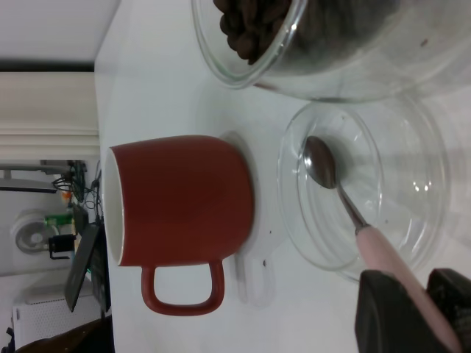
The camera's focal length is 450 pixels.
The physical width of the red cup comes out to 10.8 cm.
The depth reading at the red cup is 27.2 cm.
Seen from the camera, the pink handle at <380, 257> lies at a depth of 13.0 cm.
